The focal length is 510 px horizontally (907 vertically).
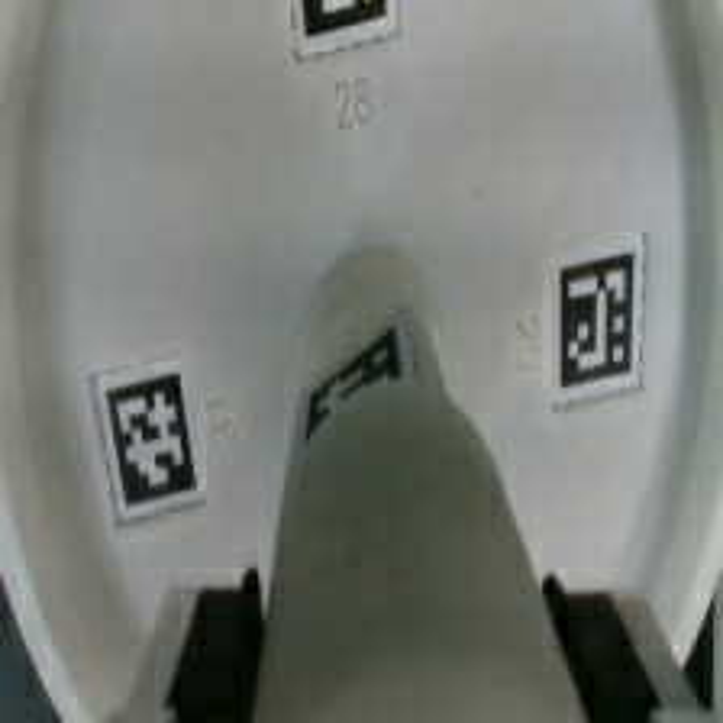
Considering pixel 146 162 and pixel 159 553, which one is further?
pixel 159 553

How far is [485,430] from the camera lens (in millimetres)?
147

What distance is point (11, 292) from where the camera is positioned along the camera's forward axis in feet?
0.433

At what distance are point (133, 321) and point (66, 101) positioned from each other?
34 millimetres

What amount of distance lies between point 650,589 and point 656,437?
1.10 inches

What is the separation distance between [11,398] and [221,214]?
0.064 meters

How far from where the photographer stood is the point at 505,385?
0.145 metres

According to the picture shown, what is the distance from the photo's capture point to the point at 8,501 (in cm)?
14.0

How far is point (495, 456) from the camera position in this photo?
14.9 cm

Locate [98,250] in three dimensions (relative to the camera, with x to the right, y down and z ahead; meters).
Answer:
(-0.069, -0.015, 0.132)

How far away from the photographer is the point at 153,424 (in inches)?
5.56

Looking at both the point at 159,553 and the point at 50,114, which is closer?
the point at 50,114

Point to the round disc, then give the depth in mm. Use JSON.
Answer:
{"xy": [130, 227], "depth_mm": 131}

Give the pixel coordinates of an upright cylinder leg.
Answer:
(405, 485)

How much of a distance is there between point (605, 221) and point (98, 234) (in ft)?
0.435

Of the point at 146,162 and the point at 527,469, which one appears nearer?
the point at 146,162

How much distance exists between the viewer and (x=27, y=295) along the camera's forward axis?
133 mm

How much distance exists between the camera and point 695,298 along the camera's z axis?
0.461ft

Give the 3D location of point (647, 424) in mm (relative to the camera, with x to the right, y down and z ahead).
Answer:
(81, 11, 149)
